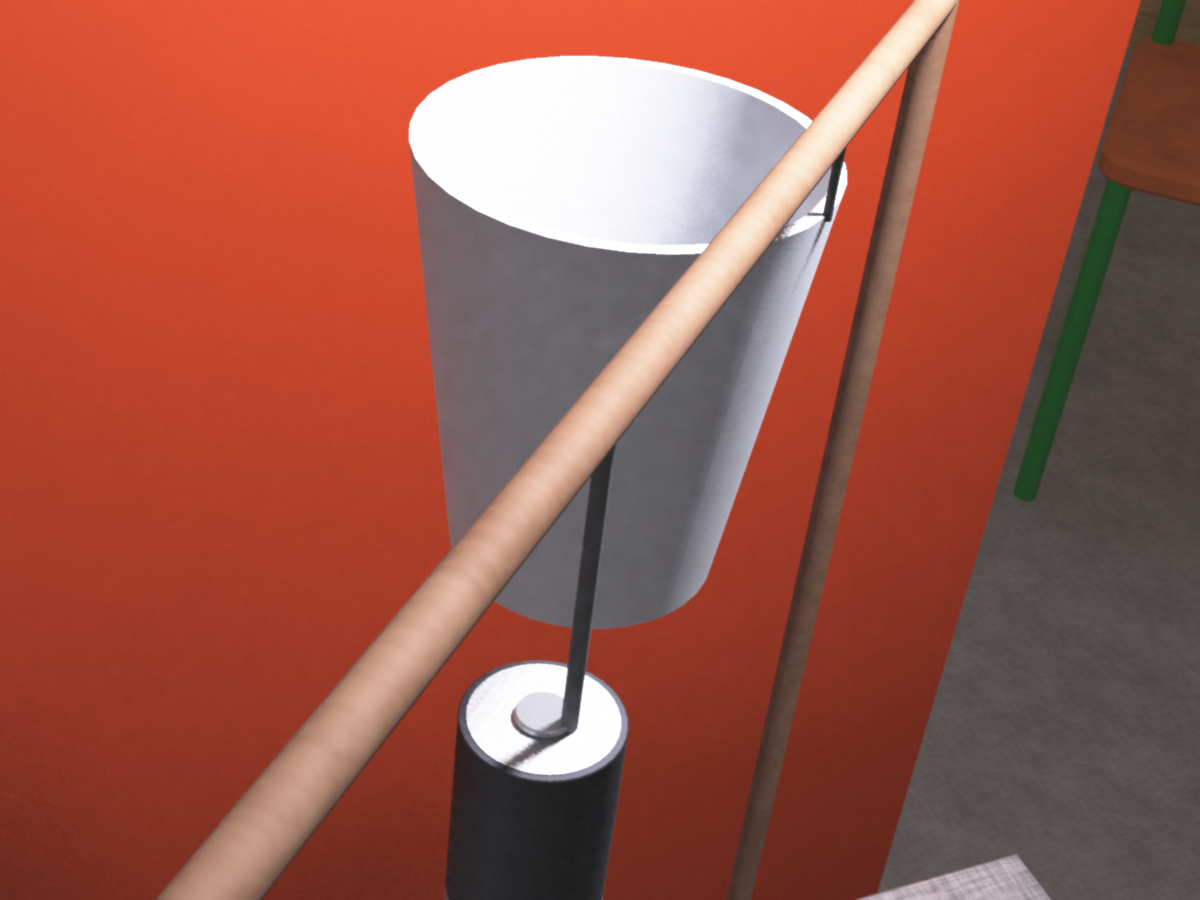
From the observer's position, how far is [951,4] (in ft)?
1.173

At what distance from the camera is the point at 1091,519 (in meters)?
2.106

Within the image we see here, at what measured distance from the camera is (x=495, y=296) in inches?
12.60

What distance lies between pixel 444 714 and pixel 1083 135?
0.355 metres

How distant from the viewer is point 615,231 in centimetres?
38.9

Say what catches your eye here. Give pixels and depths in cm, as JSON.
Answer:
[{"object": "cup", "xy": [589, 296], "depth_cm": 31.1}]

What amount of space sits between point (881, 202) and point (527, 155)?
0.082m

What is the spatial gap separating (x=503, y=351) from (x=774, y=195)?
0.075 metres

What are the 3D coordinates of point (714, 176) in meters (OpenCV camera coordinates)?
(0.025, -0.060, 0.376)

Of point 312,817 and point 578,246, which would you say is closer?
point 312,817

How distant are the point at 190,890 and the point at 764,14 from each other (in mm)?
493

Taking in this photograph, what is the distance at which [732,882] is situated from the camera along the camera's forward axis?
1.722 feet

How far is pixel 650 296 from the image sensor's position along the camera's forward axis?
0.311 meters

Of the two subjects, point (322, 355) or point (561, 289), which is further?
point (322, 355)

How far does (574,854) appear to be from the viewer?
262 mm

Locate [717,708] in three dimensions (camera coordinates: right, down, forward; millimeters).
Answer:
(55, 121, 808)

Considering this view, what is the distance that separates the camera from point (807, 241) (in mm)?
321

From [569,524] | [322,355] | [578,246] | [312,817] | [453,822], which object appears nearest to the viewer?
[312,817]
